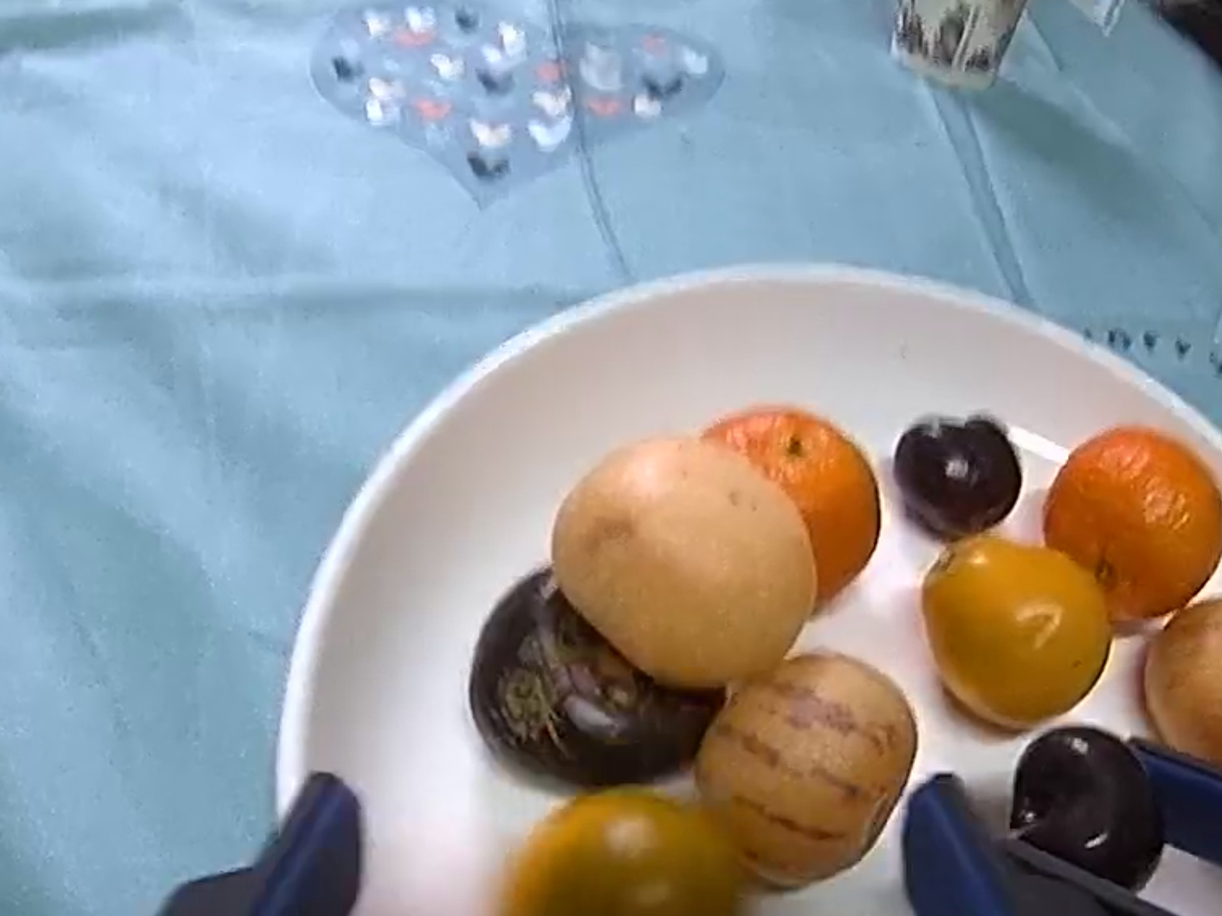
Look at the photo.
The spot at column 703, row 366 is 2.0 cm above the table.
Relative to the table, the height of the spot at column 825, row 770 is 4.1 cm.
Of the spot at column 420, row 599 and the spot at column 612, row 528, the spot at column 612, row 528 is higher.
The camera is 18.3 cm above the table.
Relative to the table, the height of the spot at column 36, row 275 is 0.0 cm.
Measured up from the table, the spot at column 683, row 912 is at 3.8 cm.
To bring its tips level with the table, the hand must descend 5.9 cm.
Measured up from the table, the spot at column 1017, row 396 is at 1.9 cm.
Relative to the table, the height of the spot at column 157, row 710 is 0.0 cm.
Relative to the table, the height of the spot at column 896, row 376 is 1.6 cm.
